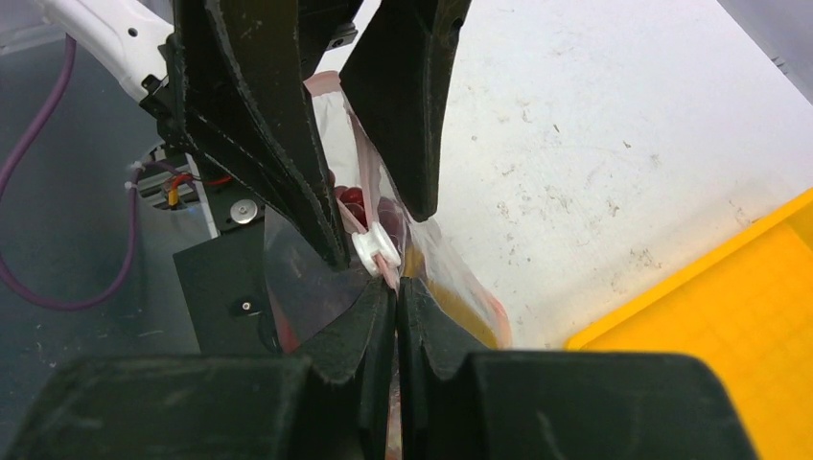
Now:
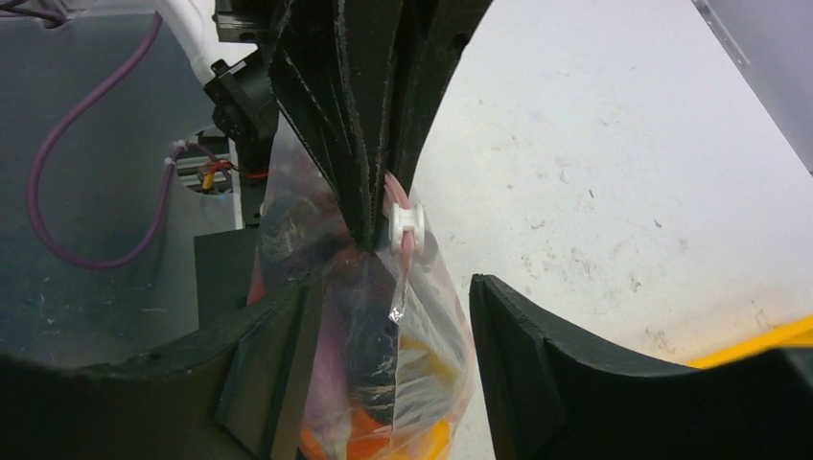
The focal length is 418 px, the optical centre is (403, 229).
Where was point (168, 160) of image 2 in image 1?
[128, 184]
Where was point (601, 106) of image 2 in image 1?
[552, 36]
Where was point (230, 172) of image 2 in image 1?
[194, 183]
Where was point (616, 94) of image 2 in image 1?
[566, 20]
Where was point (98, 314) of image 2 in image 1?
[97, 349]
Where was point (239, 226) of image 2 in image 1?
[214, 235]
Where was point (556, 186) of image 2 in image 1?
[520, 127]
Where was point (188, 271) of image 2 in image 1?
[174, 289]
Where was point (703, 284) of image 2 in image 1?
[679, 194]
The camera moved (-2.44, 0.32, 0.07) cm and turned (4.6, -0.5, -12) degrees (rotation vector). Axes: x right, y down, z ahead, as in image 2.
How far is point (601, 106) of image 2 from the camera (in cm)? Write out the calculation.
Same point in image 1: (552, 36)
Lens distortion: small
Corrected for the turn = (552, 36) rotated by (-4.6, 0.5, 12) degrees = (584, 109)
Shift in x = 584 − 601 = -17 px
Pixels from centre = 584 − 403 = 181 px
Depth = (focal length × move right − pixels from centre × move ahead) ÷ shift = (418 × (-2.44) − 181 × 0.07) ÷ (-17) = (-1019.92 − 12.67) ÷ (-17) = -1032.59 ÷ (-17) = 60.7 cm
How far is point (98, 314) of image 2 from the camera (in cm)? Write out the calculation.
Same point in image 1: (97, 349)
Lens distortion: small
Corrected for the turn = (97, 349) rotated by (-4.6, 0.5, 12) degrees = (74, 317)
Shift in x = 74 − 98 = -24 px
Pixels from centre = 74 − 403 = -329 px
Depth = (focal length × move right − pixels from centre × move ahead) ÷ shift = (418 × (-2.44) − (-329) × 0.07) ÷ (-24) = (-1019.92 − (-23.03)) ÷ (-24) = -996.89 ÷ (-24) = 41.5 cm
